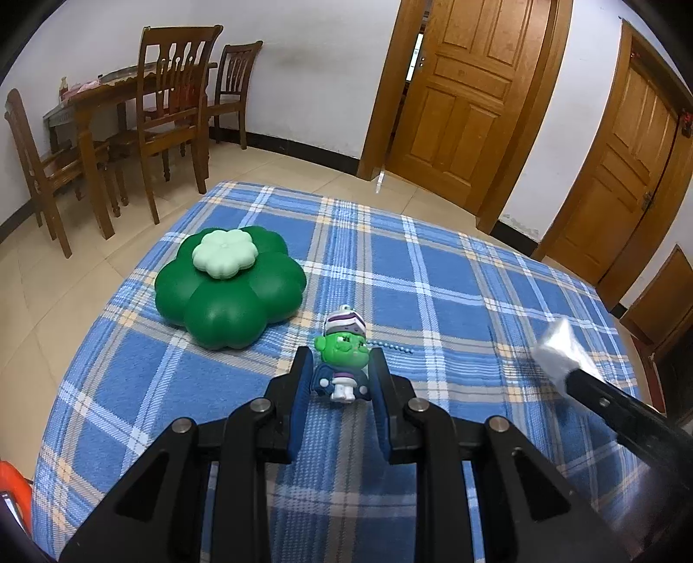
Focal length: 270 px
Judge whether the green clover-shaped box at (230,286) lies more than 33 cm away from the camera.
No
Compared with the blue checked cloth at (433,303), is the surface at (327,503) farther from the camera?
No
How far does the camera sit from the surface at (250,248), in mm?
144
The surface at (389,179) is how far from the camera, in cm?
181
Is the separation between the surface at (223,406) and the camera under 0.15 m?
Yes
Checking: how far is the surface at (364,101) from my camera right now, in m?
1.37
